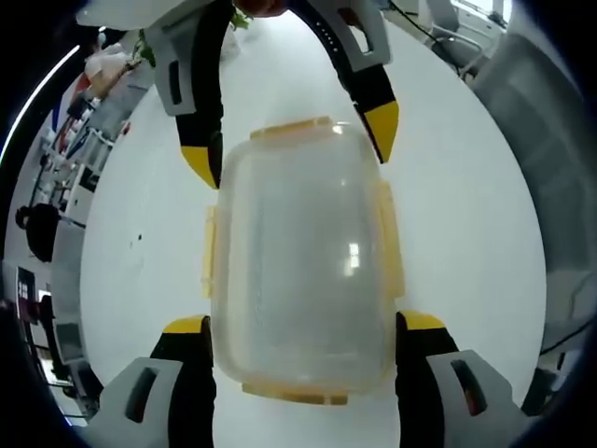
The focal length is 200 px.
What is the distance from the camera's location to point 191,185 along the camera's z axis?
0.243 m

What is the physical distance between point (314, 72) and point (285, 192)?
0.791ft

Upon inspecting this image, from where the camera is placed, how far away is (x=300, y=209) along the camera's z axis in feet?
0.557

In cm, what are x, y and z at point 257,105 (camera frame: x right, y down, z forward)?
(-7.1, -18.4, 26.1)

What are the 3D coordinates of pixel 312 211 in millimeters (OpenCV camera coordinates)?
(7, -11, 168)

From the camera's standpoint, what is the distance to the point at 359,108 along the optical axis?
92 mm

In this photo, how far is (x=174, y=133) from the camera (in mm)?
312

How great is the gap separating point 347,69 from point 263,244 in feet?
0.474

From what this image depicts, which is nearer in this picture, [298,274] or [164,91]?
[164,91]

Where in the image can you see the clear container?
(300,266)

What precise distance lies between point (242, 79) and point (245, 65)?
78 millimetres

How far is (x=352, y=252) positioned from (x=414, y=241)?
2.35 inches

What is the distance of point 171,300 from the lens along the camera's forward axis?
0.651ft

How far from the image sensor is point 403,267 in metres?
0.151

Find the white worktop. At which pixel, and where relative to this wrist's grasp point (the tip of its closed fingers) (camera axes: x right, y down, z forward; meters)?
[465,215], offset (0.160, -0.060, 0.021)

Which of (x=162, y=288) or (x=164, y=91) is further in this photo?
(x=162, y=288)

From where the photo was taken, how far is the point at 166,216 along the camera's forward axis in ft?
0.791

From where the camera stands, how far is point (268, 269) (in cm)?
16.1

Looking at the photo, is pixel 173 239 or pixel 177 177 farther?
pixel 177 177
